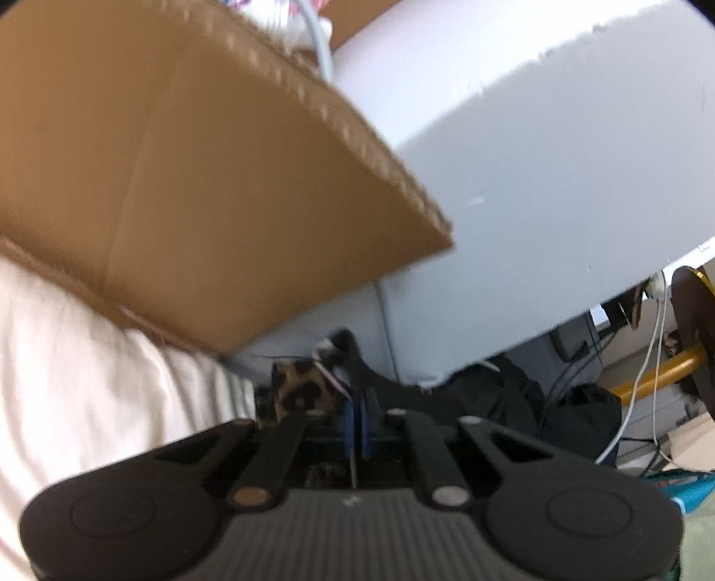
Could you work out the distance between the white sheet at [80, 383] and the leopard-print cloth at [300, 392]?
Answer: approx. 0.148 m
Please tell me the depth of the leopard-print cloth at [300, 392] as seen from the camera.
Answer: approx. 0.218 m
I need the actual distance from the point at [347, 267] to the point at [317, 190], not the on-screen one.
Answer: approx. 0.042 m
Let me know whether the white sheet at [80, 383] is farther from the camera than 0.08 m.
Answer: yes
